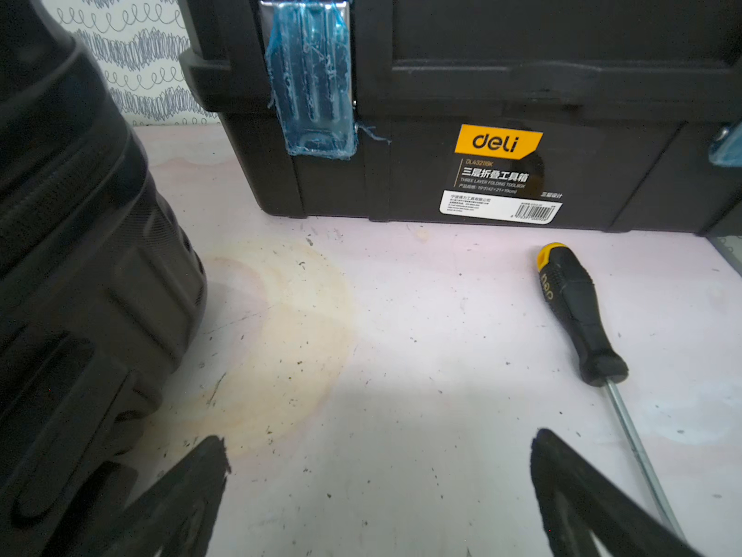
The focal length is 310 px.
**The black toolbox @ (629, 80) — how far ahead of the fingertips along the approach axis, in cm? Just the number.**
11.4

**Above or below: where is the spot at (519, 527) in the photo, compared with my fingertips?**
below

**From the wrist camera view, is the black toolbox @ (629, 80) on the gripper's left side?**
no

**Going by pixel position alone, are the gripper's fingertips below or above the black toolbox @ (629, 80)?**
below

